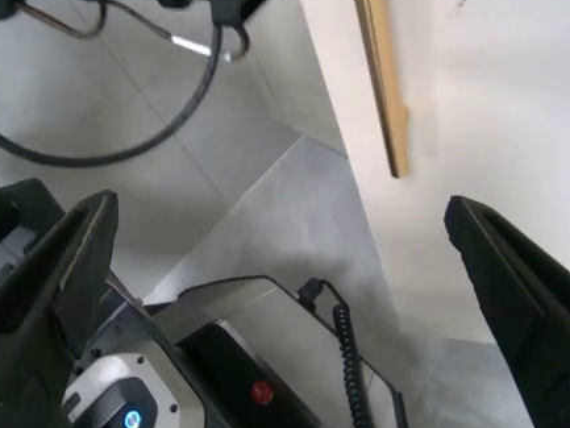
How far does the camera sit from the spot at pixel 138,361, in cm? 48.7
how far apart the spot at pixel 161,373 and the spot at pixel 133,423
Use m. 0.062
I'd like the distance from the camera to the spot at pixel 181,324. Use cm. 76.1
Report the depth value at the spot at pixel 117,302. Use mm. 526
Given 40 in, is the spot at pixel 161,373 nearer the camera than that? Yes
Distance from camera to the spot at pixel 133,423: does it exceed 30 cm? Yes
